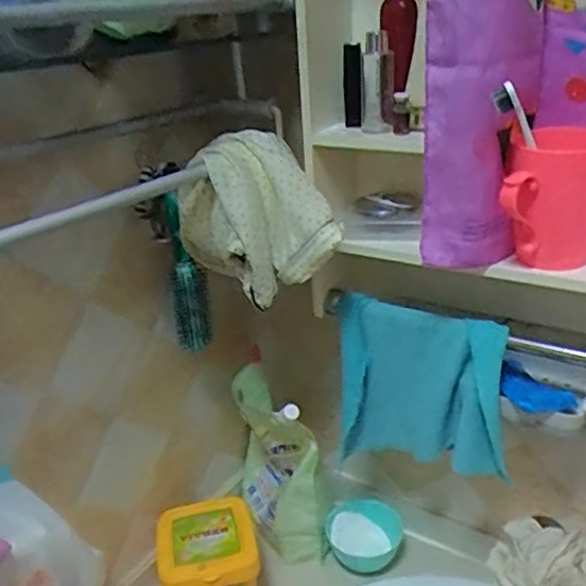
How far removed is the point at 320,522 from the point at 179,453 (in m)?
0.208

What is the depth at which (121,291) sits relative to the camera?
0.676 metres

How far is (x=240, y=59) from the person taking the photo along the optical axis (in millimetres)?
651

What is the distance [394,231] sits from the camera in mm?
641

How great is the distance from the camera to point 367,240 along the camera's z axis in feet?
2.134

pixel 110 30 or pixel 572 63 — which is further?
pixel 572 63

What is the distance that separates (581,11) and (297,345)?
0.540 meters

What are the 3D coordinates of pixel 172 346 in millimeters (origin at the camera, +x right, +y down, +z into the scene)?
(-147, 66, 767)

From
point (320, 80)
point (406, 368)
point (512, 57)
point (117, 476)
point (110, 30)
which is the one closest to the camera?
point (110, 30)

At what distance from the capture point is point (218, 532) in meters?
0.764

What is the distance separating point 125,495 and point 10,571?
0.261 meters

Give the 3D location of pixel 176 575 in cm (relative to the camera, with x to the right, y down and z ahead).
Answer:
(-13.2, 32.1, 71.1)

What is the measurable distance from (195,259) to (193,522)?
13.38 inches

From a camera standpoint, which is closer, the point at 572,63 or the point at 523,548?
the point at 572,63

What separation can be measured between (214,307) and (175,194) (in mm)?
193

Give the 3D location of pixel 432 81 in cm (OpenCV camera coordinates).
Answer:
(11.5, -17.4, 51.5)

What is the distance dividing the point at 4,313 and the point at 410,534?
60.5 centimetres

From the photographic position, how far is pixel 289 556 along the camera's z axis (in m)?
0.849

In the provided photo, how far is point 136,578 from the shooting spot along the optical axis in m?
0.790

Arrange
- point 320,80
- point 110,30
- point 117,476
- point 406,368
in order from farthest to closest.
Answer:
point 117,476
point 406,368
point 320,80
point 110,30

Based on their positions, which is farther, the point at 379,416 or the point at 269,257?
the point at 379,416

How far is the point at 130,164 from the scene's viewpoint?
0.676m

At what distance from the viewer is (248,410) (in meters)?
0.805
